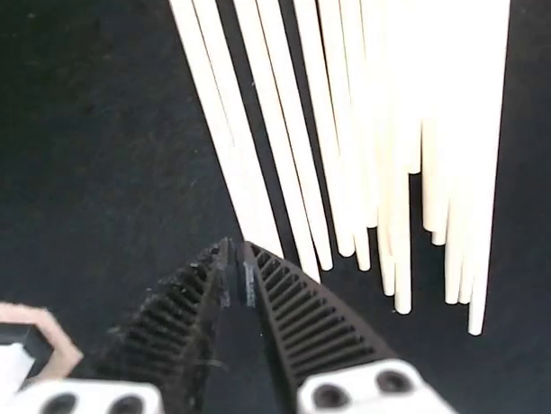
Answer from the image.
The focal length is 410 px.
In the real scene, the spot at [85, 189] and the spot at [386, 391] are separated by 10 cm, point to point.
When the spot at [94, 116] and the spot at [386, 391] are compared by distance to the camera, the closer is the spot at [386, 391].
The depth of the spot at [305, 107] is 13 cm.
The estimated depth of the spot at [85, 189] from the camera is 13 cm.
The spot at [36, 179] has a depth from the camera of 13 cm.
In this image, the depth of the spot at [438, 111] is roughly 13 cm.
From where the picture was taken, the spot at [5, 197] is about 13 cm away.
